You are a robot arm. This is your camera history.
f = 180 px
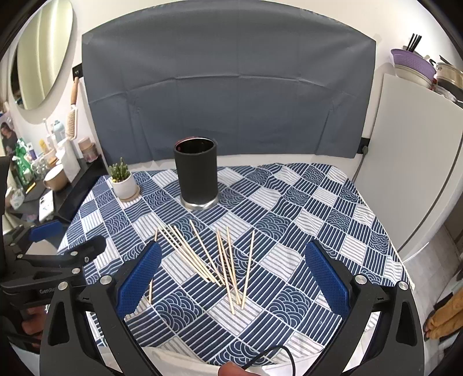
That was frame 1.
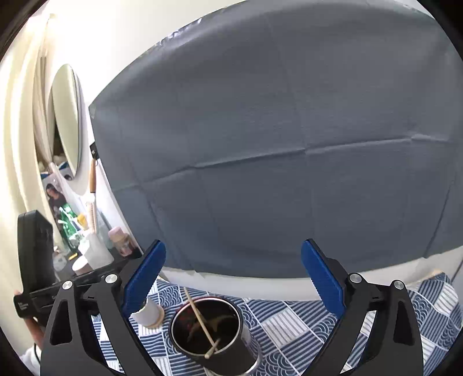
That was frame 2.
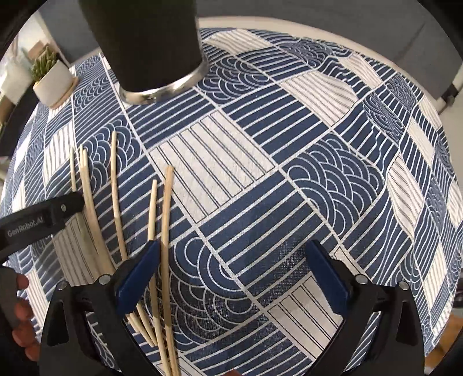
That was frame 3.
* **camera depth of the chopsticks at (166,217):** 117 mm
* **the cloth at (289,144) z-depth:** 135 mm
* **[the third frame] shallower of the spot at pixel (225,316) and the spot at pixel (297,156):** The spot at pixel (225,316)
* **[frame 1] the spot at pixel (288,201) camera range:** 501 mm
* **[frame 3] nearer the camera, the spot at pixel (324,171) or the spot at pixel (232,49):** The spot at pixel (324,171)
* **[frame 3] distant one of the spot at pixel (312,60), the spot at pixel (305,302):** The spot at pixel (312,60)
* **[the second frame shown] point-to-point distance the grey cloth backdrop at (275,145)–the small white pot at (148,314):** 453 mm
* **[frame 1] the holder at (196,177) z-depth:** 416 mm
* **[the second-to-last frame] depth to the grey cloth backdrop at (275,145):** 275 mm
